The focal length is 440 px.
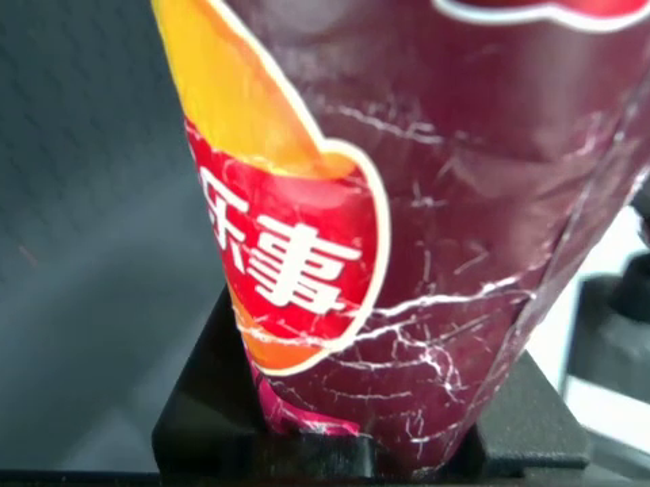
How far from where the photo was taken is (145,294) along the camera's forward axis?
0.374m

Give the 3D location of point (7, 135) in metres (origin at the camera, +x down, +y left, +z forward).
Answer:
(-0.075, 0.221, 0.300)

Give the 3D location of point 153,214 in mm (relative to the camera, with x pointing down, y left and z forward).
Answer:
(-29, 172, 440)

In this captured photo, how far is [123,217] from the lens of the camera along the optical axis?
1.405 ft

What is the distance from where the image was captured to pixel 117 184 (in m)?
0.408

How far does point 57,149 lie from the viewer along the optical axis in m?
0.338

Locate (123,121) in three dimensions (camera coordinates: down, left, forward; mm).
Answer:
(-109, 178, 387)

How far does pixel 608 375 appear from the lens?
0.449 metres

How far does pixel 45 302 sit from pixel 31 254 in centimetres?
4.1

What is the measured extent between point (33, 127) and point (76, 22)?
3.26 inches

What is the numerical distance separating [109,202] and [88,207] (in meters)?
0.022

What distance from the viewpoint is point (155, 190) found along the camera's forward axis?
18.01 inches

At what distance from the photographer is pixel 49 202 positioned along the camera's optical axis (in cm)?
35.0

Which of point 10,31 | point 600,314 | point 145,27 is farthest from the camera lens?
point 600,314

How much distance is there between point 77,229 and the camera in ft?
1.272

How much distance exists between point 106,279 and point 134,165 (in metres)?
0.114

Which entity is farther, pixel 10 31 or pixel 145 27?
pixel 145 27

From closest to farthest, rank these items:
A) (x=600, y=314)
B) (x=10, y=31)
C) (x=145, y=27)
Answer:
1. (x=10, y=31)
2. (x=145, y=27)
3. (x=600, y=314)

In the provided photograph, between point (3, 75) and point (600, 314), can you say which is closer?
point (3, 75)

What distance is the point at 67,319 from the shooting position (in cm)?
34.3

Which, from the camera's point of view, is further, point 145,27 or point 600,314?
point 600,314

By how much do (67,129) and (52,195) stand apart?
55 millimetres

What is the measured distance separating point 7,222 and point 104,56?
15.0 cm
